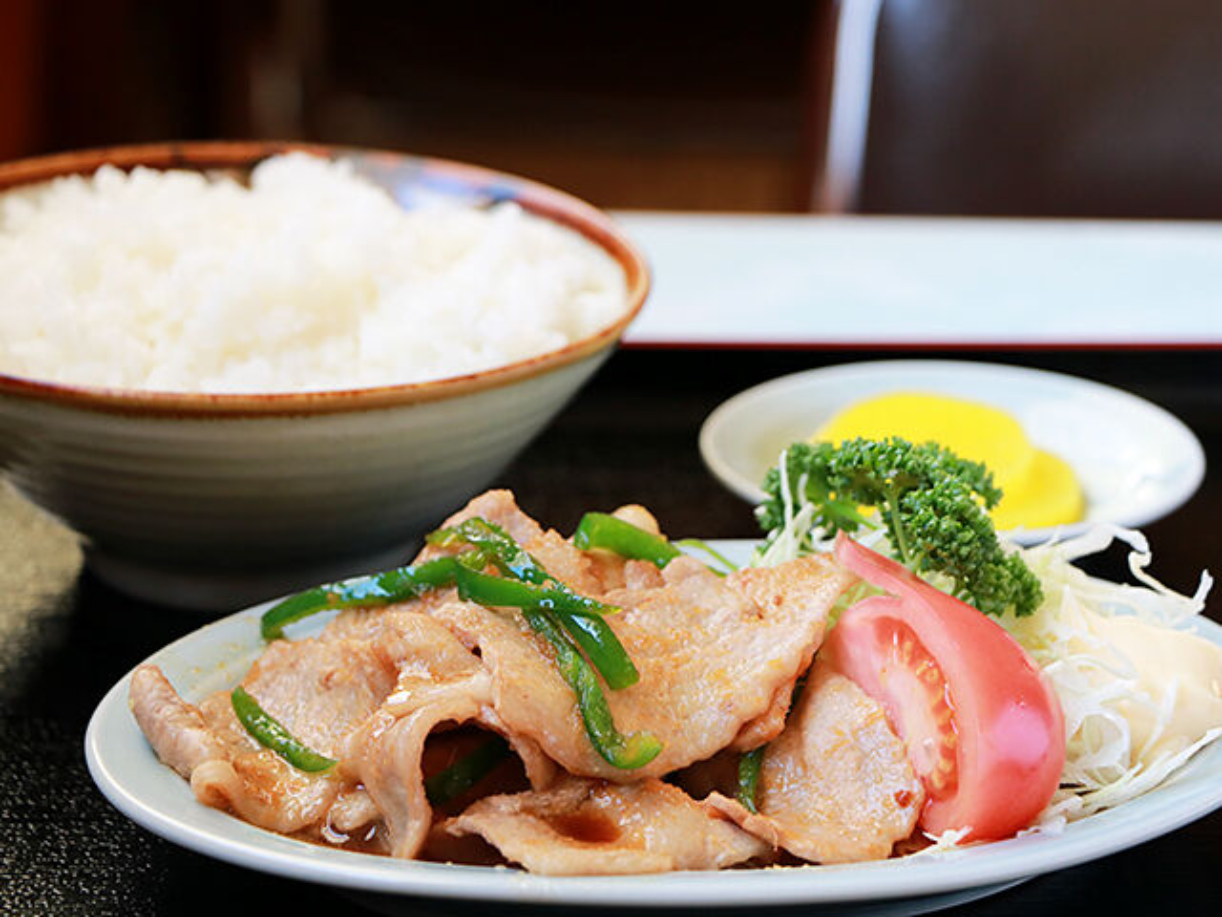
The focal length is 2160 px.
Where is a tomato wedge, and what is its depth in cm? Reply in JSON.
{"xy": [953, 698], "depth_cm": 40.6}
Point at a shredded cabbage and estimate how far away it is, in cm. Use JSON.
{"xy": [1068, 660], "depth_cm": 44.4}
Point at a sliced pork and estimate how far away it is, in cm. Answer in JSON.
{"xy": [676, 661], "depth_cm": 41.7}
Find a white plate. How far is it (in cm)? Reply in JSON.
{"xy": [1041, 402], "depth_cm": 64.5}
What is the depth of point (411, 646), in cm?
41.4
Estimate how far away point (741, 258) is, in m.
0.784
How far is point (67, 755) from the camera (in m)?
0.467
